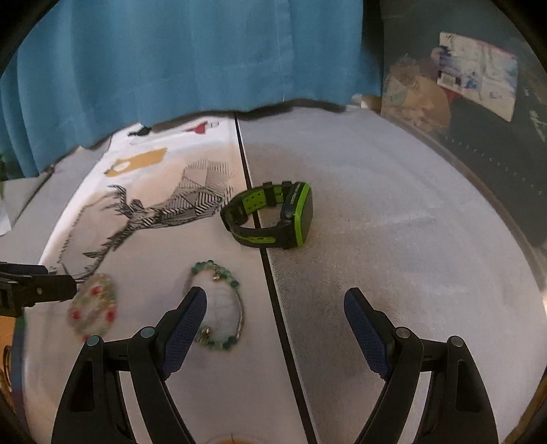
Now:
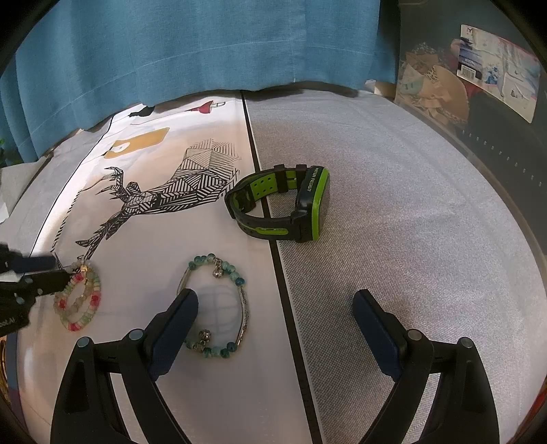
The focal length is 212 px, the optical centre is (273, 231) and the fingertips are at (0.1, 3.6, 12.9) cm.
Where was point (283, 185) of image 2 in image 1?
[272, 199]
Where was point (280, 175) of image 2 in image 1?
[268, 191]
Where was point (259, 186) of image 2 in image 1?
[250, 201]
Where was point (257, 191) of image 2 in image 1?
[248, 205]
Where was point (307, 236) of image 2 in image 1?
[292, 243]
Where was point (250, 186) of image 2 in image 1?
[242, 201]
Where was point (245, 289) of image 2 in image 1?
[240, 290]
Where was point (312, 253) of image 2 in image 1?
[298, 258]
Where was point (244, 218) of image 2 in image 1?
[237, 230]
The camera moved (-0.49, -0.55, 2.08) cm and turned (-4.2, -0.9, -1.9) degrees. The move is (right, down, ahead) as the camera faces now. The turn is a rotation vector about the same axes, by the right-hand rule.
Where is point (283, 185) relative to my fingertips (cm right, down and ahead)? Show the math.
In image 1: (272, 199)
Lens distortion: small
Corrected for the turn = (272, 199) rotated by (4.2, 0.9, 1.9) degrees = (277, 183)
Shift in x = 277 − 283 = -6 px, too small to triangulate
Depth ≈ 16.3 cm
Right of the camera = (x − centre x) × depth / focal length = (283 − 273) × 16.3 / 212 = 0.8 cm
Down from the camera = (y − centre y) × depth / focal length = (185 − 231) × 16.3 / 212 = -3.5 cm
From the fingertips = (right, down, depth) − fingertips = (0.8, -3.5, 16.3) − (0.1, 3.6, 12.9) = (0.7, -7.1, 3.4) cm
Is that point where the fingertips would close? no
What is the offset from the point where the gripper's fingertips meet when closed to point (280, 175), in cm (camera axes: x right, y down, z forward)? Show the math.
In image 1: (268, 191)
Lens distortion: small
Corrected for the turn = (268, 191) rotated by (4.2, 0.9, 1.9) degrees = (273, 175)
Shift in x = 273 − 280 = -7 px, too small to triangulate
Depth ≈ 15.6 cm
Right of the camera = (x − centre x) × depth / focal length = (280 − 273) × 15.6 / 212 = 0.5 cm
Down from the camera = (y − centre y) × depth / focal length = (175 − 231) × 15.6 / 212 = -4.1 cm
From the fingertips = (right, down, depth) − fingertips = (0.5, -4.1, 15.6) − (0.1, 3.6, 12.9) = (0.4, -7.7, 2.7) cm
Is that point where the fingertips would close? no
